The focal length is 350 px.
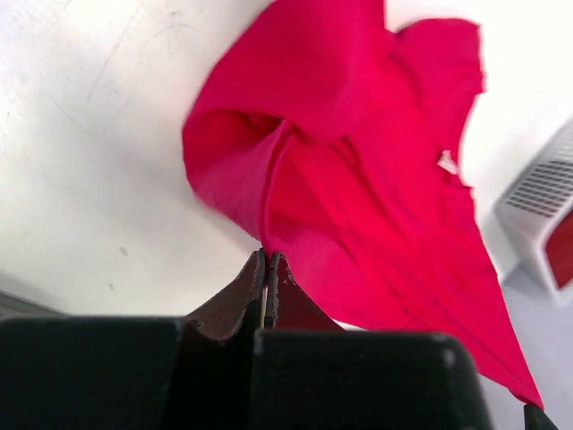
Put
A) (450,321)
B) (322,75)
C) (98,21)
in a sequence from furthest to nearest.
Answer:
1. (450,321)
2. (322,75)
3. (98,21)

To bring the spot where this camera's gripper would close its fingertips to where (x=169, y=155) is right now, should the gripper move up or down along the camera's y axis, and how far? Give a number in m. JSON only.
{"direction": "up", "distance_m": 0.073}

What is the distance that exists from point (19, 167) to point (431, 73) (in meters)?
0.41

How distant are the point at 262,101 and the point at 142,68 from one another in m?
0.10

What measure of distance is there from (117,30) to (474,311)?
1.812 feet

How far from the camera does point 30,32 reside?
235 mm

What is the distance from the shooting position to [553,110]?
1.868 feet

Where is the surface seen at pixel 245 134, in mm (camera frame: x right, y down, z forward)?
(-35, -74, 314)

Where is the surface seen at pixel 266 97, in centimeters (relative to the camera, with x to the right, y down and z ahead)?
(-1.6, -10.2, 29.6)

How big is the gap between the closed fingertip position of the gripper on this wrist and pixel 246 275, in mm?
37

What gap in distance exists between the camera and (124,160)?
299mm

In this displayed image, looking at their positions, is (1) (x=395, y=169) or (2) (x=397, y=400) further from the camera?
(1) (x=395, y=169)

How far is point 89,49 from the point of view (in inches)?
9.96

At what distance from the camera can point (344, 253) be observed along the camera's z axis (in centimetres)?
43.6

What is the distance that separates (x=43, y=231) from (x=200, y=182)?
0.14 m

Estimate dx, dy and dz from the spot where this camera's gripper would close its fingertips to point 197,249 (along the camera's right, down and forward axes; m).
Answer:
(-0.087, 0.016, 0.223)

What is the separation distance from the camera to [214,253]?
15.16 inches

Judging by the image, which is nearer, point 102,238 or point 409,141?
point 102,238

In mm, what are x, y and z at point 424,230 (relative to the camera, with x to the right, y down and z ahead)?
(194, 19, 485)

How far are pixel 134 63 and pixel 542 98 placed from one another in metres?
0.59

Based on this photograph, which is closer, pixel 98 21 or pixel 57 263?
pixel 98 21

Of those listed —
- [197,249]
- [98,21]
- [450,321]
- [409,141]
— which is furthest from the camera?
[450,321]

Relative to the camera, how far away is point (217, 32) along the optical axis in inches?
11.30

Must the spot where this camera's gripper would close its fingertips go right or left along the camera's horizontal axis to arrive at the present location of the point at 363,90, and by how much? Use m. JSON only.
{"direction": "right", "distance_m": 0.082}

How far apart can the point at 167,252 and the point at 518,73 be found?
20.63 inches

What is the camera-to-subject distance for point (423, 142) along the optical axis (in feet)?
1.43

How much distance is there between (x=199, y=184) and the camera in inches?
12.48
